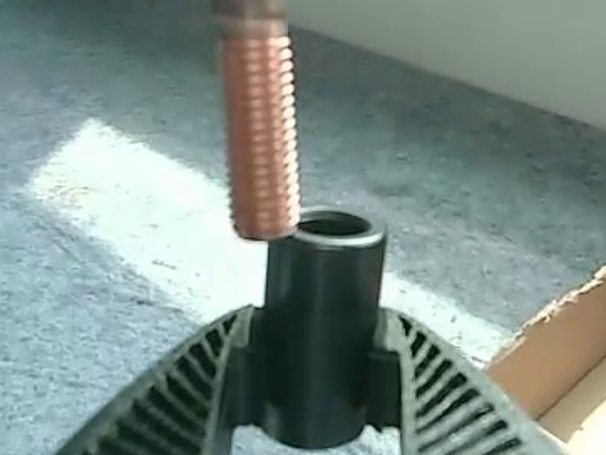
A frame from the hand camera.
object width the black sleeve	1.8 cm.
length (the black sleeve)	3.7 cm.
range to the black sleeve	11.1 cm.
